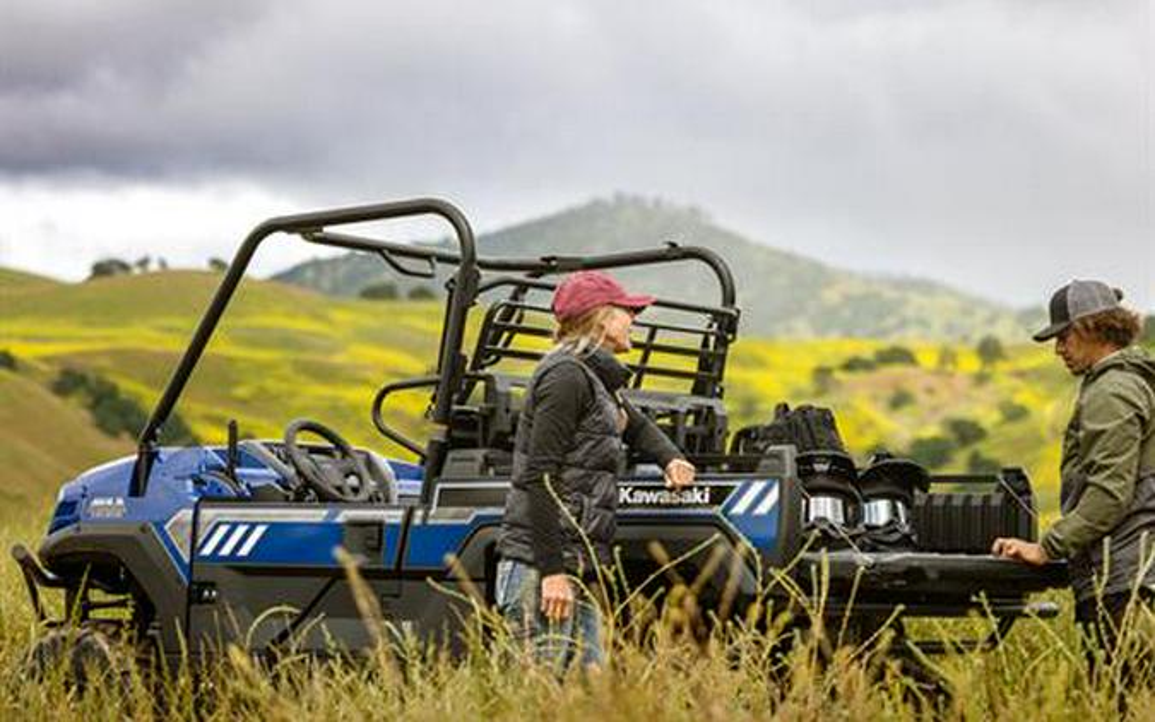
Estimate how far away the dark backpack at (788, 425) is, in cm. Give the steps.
Edge pixels: (732, 437), (841, 436)
Physical size ≈ 37.8 cm
Apparent size = √((841 - 732)² + (437 - 436)²) = 109 px
Focal length ≈ 2120 px
Depth = focal length × physical size / apparent size = 2120 × 37.8 / 109 = 735.2 cm
